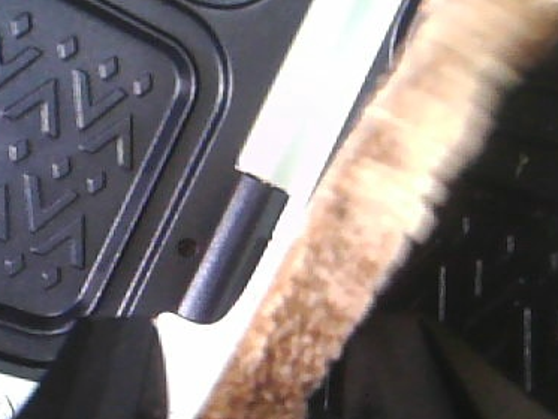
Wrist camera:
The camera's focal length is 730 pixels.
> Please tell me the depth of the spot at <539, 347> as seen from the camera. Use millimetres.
Approximately 156mm.
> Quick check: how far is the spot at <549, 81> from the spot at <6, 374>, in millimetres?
Approximately 176mm.
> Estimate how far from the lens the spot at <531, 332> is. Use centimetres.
Approximately 15.9cm.
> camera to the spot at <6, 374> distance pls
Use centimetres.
Approximately 22.8cm.
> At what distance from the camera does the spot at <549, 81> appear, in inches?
Approximately 6.8in.
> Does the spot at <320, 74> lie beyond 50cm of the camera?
No.
